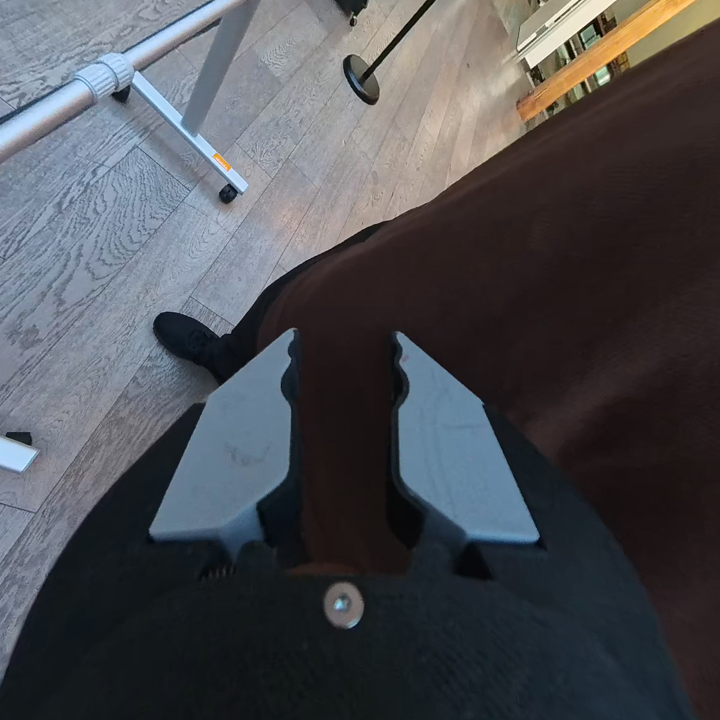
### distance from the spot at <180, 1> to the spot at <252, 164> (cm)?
~57.1 cm

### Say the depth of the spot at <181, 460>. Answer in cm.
~7.5 cm

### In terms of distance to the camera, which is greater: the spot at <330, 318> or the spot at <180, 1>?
The spot at <180, 1>

